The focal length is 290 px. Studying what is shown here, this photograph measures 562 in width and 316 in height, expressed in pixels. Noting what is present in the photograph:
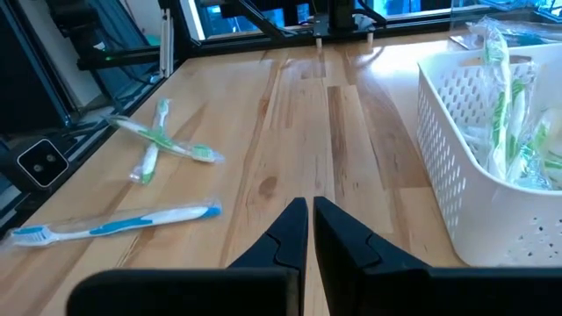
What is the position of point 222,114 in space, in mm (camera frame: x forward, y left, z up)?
(415, 93, 63)

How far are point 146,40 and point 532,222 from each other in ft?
11.836

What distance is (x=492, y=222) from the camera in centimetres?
15.6

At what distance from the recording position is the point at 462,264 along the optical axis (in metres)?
0.196

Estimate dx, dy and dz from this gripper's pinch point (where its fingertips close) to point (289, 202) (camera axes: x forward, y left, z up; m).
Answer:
(0.155, 0.008, -0.023)

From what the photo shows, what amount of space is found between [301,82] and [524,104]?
0.300 metres

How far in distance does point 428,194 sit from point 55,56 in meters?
2.877

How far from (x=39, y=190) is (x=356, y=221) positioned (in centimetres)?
36.3

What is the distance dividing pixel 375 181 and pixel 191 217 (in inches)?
6.83

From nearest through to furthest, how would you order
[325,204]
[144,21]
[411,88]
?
1. [325,204]
2. [411,88]
3. [144,21]

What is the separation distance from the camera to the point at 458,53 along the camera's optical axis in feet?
0.903

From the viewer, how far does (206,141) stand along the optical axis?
0.362 metres

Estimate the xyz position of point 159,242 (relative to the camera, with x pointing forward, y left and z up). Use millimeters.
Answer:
(244, 110, -73)

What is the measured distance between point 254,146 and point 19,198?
0.848 ft

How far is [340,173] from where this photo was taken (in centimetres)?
28.5

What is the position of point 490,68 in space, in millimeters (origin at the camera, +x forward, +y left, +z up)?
(244, -176, 78)

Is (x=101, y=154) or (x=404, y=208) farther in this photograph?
(x=101, y=154)

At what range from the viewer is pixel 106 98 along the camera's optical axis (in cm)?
263.9

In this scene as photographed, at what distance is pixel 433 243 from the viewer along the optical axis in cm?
21.2

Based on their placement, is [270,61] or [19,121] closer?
[270,61]

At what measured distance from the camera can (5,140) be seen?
2131 millimetres

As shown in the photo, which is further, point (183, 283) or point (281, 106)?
point (281, 106)

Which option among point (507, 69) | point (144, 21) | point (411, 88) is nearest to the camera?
point (507, 69)

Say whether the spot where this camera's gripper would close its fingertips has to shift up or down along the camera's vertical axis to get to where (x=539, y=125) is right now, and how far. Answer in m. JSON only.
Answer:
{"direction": "up", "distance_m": 0.044}

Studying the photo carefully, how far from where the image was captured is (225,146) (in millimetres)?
350

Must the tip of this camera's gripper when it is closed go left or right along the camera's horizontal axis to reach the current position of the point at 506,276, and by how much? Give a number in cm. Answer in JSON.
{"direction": "right", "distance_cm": 1.6}

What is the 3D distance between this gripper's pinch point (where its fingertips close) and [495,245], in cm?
13.0
